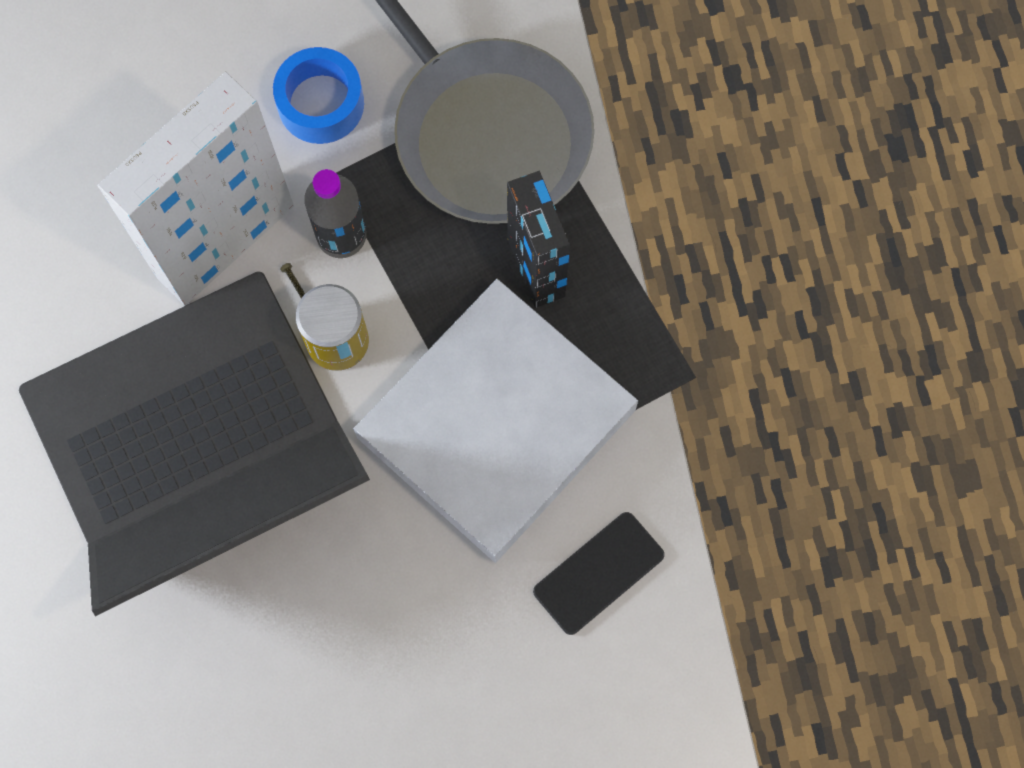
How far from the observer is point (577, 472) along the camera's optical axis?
6.425 feet

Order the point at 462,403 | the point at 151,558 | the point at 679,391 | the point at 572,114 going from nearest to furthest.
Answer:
the point at 151,558, the point at 462,403, the point at 572,114, the point at 679,391

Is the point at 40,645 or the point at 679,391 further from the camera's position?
the point at 679,391

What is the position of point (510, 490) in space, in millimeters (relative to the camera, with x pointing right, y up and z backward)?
(-2, -120, -1913)

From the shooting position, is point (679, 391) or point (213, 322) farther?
point (679, 391)

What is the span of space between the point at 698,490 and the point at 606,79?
756 millimetres

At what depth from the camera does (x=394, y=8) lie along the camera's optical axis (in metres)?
2.059

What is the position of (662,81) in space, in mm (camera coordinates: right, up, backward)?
(267, 537, -3009)

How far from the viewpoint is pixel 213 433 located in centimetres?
197.1

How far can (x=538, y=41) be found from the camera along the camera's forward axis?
2.113m

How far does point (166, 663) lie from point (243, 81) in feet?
2.352

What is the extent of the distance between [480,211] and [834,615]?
108.3cm

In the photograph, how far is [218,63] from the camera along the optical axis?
6.911ft

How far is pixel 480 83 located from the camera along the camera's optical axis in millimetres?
2093

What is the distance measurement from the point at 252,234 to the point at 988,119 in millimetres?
1530

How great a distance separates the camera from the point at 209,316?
200.9cm

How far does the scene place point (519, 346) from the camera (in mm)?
1956

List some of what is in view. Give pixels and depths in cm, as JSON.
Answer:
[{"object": "box", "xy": [496, 419], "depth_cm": 193.4}, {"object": "can", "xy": [332, 327], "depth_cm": 190.3}]
